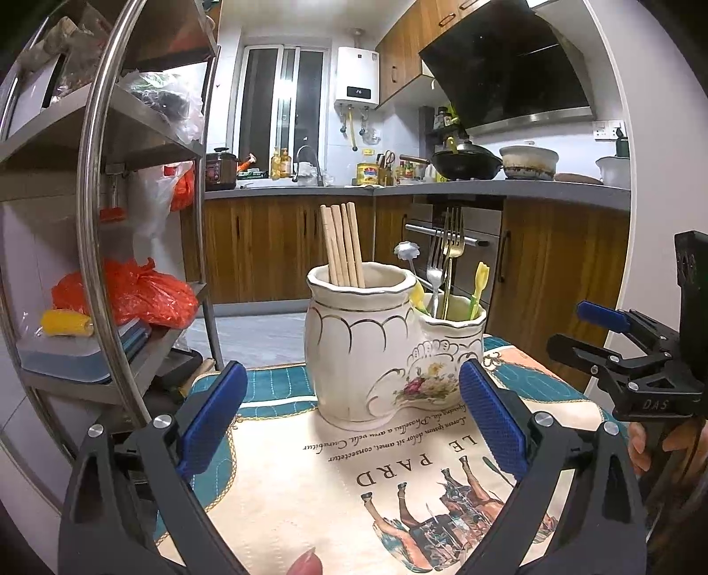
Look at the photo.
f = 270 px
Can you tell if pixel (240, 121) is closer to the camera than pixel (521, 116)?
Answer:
no
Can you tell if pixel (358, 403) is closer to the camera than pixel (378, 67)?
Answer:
yes
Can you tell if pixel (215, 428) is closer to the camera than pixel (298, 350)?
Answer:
yes
